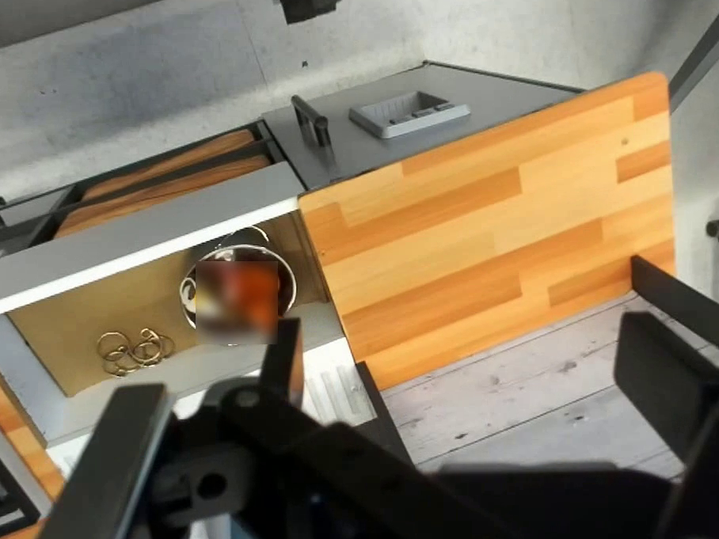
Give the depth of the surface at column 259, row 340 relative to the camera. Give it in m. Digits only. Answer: 0.650
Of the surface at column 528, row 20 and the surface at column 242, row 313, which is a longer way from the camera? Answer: surface at column 528, row 20
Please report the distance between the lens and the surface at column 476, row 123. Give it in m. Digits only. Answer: 0.623
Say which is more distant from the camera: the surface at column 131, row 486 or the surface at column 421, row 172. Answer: surface at column 421, row 172
